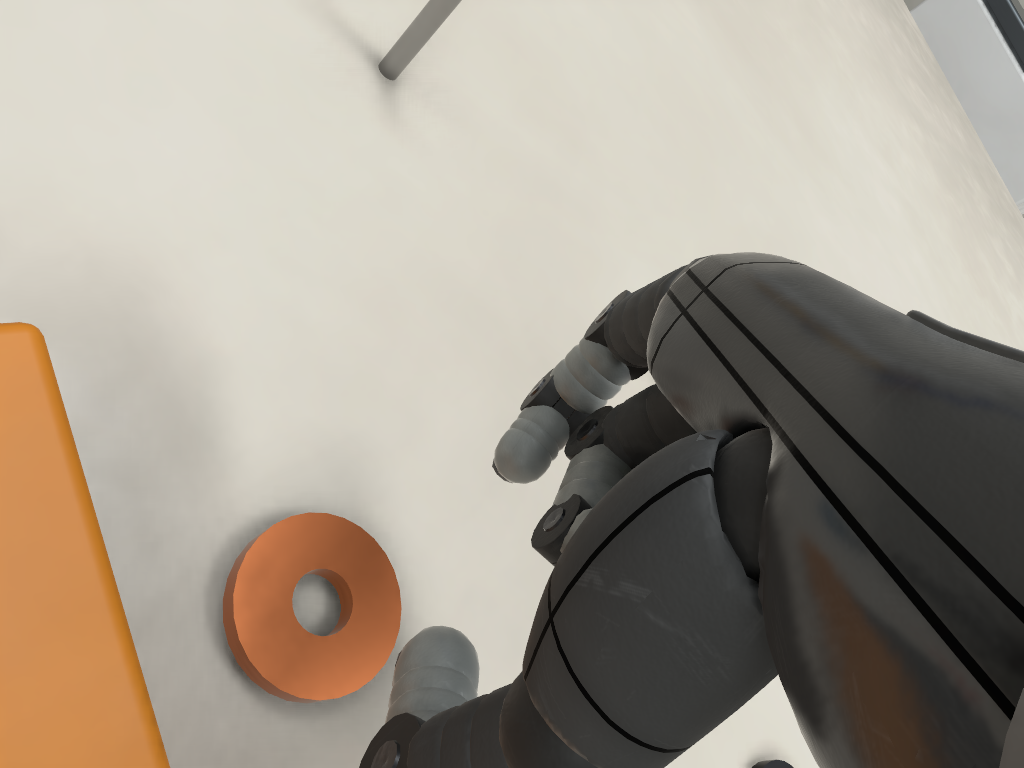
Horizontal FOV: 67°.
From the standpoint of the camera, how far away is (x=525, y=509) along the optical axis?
9.84 inches

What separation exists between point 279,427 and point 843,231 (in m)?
0.483

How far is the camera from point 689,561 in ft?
0.246

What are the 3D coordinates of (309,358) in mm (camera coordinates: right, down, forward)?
(-57, -7, 219)

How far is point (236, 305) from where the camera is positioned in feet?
0.689

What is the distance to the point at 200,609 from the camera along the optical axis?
17.3cm

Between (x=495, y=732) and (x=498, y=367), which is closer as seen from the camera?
(x=495, y=732)

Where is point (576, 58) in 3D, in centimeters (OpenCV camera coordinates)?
(3.3, -16.6, 39.6)

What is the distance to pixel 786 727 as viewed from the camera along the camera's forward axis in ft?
0.963

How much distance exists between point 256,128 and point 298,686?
163 mm

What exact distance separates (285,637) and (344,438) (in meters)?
0.058

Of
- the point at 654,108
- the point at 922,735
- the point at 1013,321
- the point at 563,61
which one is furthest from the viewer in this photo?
the point at 1013,321

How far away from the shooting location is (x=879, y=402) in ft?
0.218

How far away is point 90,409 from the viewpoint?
0.175 m

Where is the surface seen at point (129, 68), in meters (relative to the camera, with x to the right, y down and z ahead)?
(-0.107, -0.088, 0.218)

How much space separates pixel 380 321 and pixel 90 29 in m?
0.112

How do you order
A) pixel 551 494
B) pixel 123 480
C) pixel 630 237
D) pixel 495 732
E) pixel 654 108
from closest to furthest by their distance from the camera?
pixel 495 732 < pixel 123 480 < pixel 551 494 < pixel 630 237 < pixel 654 108

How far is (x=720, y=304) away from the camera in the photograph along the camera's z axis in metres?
0.099

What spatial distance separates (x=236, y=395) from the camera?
20.0cm

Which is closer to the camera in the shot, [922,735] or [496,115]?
[922,735]

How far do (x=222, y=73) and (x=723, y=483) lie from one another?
0.729ft

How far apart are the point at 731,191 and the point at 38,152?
0.368m

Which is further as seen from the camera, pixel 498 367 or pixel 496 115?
pixel 496 115
